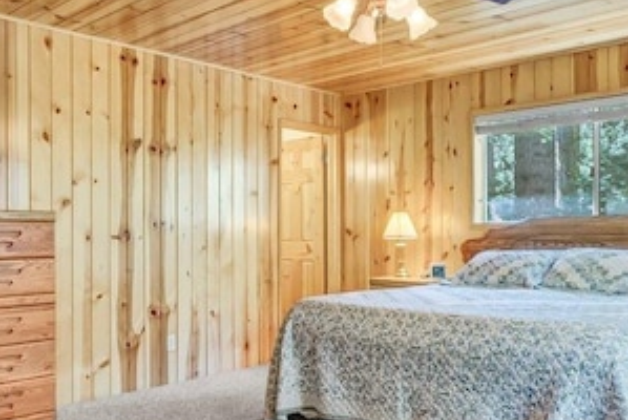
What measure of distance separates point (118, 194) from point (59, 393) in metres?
1.31

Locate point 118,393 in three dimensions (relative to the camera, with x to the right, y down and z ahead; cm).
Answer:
(-128, 121, 420)

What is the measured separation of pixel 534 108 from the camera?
4670 millimetres

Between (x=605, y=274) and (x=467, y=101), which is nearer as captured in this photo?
(x=605, y=274)

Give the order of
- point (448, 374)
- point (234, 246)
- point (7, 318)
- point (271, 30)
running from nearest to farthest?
point (448, 374), point (7, 318), point (271, 30), point (234, 246)

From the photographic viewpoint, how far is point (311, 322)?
10.8ft

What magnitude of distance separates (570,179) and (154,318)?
306cm

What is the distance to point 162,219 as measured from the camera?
454 cm

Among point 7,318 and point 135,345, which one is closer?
point 7,318

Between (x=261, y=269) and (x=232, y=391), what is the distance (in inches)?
46.8

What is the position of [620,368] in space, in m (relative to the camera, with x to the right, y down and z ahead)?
(1.12, 0.58, 2.34)

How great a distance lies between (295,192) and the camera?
618 cm

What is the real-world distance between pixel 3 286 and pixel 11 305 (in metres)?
0.11

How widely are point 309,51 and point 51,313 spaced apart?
7.75ft

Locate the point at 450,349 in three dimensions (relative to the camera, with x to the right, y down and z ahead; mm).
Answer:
(588, 605, 2773)

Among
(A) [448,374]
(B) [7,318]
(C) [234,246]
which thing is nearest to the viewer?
(A) [448,374]

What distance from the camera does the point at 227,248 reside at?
4963 mm

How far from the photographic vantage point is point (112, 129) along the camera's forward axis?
14.0ft

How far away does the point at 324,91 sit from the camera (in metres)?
5.74

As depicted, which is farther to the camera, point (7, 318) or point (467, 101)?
point (467, 101)

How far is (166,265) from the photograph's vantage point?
456 cm

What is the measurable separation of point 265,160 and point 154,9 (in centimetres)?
182

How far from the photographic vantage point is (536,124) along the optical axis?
4686 mm
